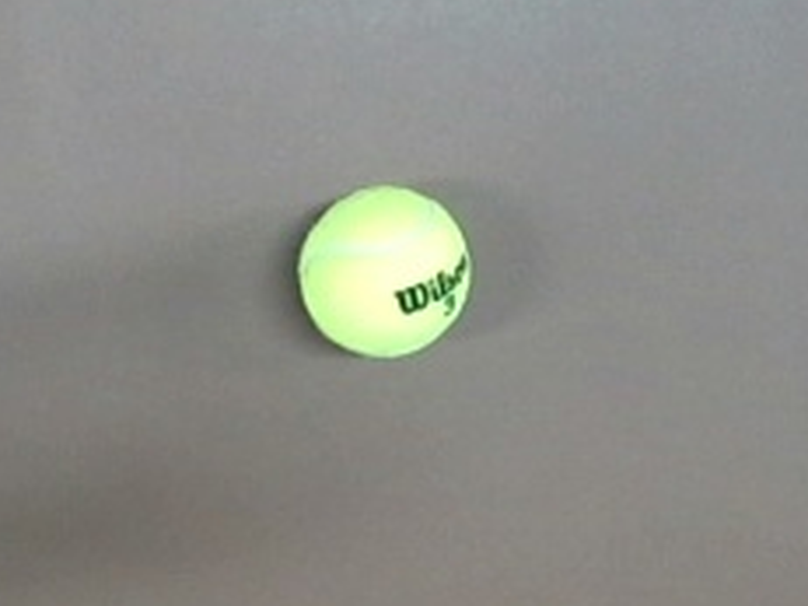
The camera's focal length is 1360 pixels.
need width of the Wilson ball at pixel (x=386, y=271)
About 6.7 cm
